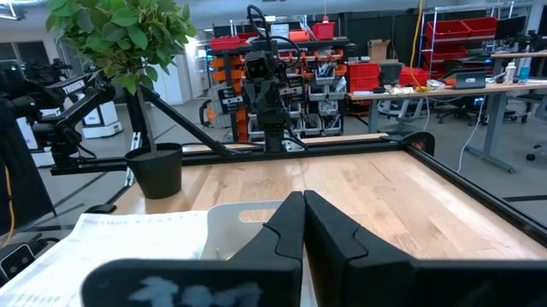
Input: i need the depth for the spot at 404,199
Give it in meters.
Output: The camera is 0.545 m from the spot at 404,199.
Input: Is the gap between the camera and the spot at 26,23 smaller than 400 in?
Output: Yes
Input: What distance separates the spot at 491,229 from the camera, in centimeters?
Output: The depth is 43.4 cm.
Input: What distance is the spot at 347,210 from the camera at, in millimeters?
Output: 524 mm, roughly.
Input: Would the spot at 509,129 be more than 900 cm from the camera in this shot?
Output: No
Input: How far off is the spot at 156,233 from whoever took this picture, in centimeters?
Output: Maybe 46.8 cm.
